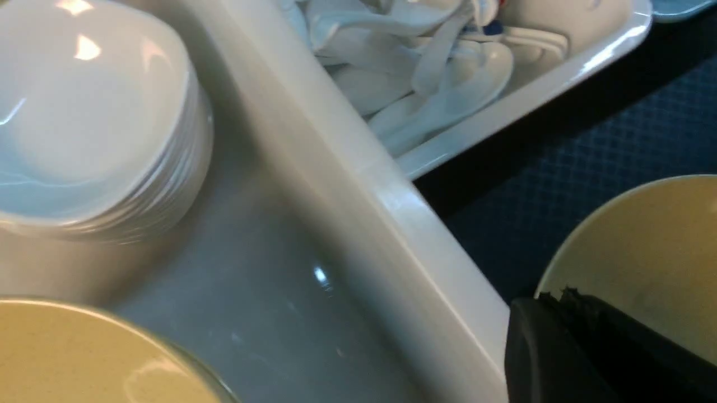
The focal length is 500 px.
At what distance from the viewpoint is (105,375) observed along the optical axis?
0.662 ft

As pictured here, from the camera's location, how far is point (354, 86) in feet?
1.154

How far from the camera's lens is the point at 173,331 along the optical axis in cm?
33.3

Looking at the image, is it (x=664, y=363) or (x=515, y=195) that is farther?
(x=515, y=195)

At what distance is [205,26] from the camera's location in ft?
0.923

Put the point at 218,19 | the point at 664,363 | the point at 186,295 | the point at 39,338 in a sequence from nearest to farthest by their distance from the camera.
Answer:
the point at 664,363, the point at 39,338, the point at 218,19, the point at 186,295

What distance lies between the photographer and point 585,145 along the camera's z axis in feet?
1.247

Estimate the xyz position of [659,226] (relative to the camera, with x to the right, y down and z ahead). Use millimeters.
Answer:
(175, 11, 299)

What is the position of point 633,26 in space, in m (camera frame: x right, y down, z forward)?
(0.163, -0.108, 0.303)

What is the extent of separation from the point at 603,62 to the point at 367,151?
0.170 meters

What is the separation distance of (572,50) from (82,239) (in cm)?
32.3

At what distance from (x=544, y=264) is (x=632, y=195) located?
3.51 inches

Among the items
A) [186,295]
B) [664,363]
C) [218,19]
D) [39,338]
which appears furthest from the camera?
[186,295]

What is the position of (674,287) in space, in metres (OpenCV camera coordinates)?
(0.202, 0.052, 0.328)

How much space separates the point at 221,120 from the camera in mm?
372

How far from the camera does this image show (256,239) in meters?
0.352

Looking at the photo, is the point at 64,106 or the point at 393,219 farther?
the point at 64,106

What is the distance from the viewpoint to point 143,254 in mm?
348

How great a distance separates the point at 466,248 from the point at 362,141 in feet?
0.527

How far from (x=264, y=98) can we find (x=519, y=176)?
201 millimetres

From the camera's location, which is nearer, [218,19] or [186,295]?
[218,19]

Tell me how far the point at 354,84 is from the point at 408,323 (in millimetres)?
174

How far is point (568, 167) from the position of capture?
1.228 feet
